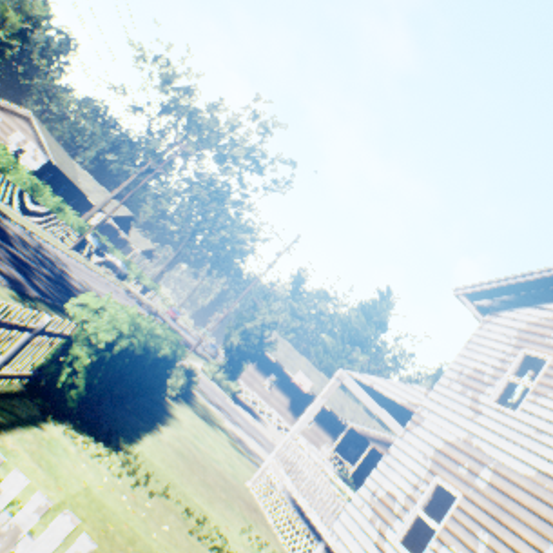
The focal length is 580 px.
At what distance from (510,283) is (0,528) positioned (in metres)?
13.4

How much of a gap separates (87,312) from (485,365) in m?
9.11

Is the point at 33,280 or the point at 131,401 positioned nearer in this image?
the point at 131,401

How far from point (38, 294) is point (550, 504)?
629 inches

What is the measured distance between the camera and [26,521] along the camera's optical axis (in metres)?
3.97

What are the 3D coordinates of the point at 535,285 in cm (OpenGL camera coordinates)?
(683, -23, -1444)

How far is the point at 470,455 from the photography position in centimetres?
1262

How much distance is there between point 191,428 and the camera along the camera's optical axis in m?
20.4

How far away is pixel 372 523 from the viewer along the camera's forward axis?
13724 millimetres

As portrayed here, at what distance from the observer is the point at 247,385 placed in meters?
58.0

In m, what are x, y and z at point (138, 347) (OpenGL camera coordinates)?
(-2.44, -1.21, -11.92)

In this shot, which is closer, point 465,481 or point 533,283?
point 465,481

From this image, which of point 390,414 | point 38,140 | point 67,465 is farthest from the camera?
point 38,140

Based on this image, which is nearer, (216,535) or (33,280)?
(216,535)

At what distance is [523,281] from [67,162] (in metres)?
68.4

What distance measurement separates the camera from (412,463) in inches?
550

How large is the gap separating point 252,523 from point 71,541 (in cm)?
866

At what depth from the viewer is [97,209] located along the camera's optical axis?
55700mm

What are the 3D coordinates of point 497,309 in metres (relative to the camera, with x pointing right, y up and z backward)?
(6.10, -0.86, -15.33)

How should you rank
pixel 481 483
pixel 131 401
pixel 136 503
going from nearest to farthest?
pixel 136 503 < pixel 481 483 < pixel 131 401

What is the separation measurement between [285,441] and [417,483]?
21.9 ft

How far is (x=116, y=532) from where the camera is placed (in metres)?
8.69

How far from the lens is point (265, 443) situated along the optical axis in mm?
36370
